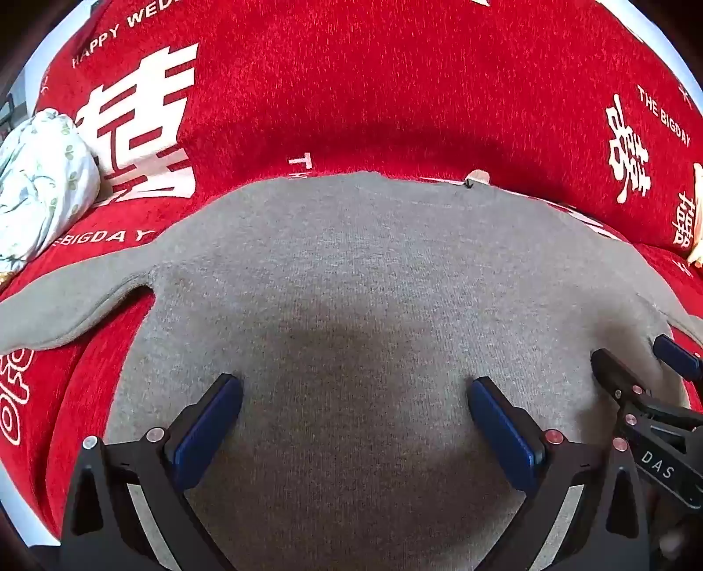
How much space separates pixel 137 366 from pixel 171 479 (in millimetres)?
84

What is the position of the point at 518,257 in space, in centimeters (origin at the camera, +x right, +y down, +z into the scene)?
(12.7, -3.3, 18.0)

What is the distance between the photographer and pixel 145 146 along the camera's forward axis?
0.284 metres

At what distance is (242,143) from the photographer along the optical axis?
0.974ft

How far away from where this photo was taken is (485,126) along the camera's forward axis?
0.251 meters

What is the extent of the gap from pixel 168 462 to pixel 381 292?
0.126 meters

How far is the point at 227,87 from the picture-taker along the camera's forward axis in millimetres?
252

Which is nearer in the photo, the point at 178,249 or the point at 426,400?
the point at 426,400

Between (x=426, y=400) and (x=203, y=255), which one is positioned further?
(x=203, y=255)

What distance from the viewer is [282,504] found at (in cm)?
7.6

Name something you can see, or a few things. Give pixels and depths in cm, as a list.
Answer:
- red sofa cover (395, 79): 23.4 cm

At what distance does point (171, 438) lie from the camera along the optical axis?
0.200ft

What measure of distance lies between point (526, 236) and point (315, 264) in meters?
0.187

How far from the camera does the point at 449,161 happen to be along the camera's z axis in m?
0.309

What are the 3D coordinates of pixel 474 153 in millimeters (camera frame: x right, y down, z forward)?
(156, -189, 287)

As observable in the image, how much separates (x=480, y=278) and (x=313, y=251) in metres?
0.109

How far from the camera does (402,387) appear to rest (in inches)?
4.29

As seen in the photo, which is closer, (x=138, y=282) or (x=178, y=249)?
(x=138, y=282)
